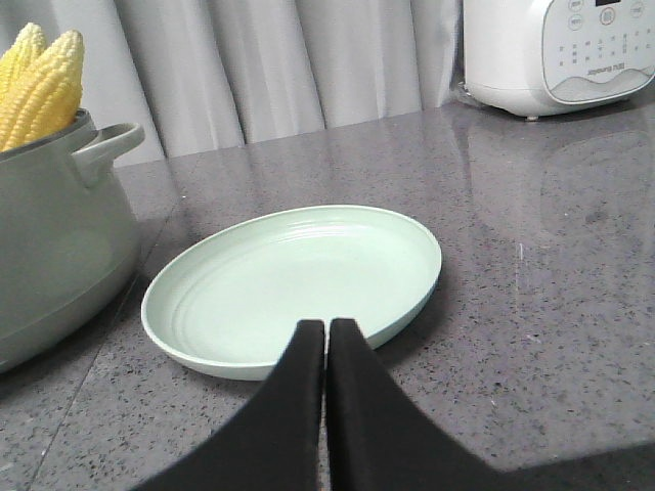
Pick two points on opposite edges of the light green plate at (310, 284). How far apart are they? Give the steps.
True size: about 18.8 cm
Endpoints: (146, 330), (440, 248)
Size in pixels = sqrt((440 - 146)^2 + (330 - 248)^2) = 305 px
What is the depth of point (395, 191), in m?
0.515
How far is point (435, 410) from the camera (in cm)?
24.9
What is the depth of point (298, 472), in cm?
6.1
